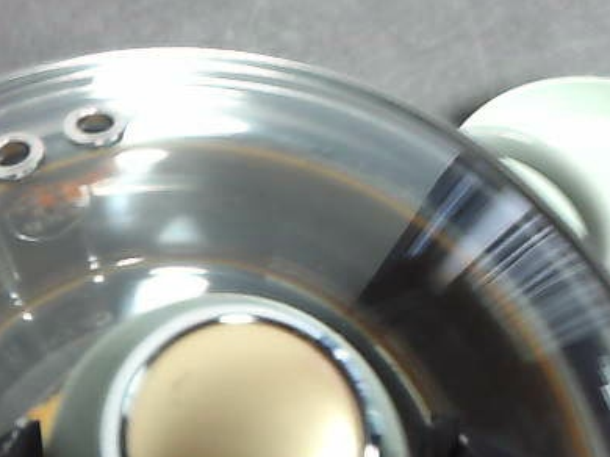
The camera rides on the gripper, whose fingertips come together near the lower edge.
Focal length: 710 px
Looking down the gripper's axis, how far ahead of the tips is the lid at [68, 210]? A rough figure will do. Reply in plain English.
Along the tool axis, the lid at [68, 210] sits beyond the tool tip by 4 in.
Which way should you move, and how far in each direction, so you point directly at the lid at [68, 210]? A rough figure will do. Reply in plain English.
Aligning the claw with the lid at [68, 210] in the gripper frame takes 2 in left and 1 in up.
